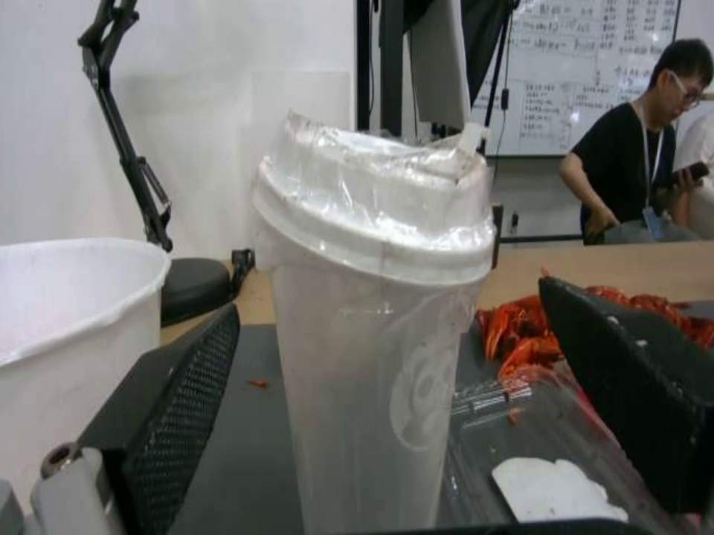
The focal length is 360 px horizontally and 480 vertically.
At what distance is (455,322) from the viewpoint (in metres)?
0.113

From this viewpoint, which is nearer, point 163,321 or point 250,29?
point 163,321

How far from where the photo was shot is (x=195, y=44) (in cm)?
55.8

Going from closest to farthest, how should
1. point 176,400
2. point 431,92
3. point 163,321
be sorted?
point 176,400, point 163,321, point 431,92

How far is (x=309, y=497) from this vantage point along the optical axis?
0.147 metres

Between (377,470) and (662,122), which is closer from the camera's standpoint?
(377,470)

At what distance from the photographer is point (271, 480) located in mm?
228

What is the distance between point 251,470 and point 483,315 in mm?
252

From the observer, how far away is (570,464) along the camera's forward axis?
22.3 centimetres

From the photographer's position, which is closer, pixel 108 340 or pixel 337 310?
pixel 337 310

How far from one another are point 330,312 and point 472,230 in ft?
0.149

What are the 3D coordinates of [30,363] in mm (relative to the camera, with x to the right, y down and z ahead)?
(-153, 33, 168)

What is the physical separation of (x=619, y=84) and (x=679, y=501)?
2.963 meters

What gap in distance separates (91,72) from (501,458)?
60.3cm

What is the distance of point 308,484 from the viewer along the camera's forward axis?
145 millimetres

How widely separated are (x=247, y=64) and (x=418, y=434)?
0.561 meters

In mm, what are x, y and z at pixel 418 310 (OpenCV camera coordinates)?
(18, 9, 104)

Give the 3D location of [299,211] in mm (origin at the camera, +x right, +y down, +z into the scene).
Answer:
(-16, -13, 104)

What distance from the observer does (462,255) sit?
10.2 cm

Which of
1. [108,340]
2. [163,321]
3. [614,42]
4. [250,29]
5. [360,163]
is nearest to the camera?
[360,163]

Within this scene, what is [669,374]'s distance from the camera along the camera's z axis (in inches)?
2.86

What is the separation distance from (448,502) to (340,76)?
0.481m

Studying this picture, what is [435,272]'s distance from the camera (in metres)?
0.100
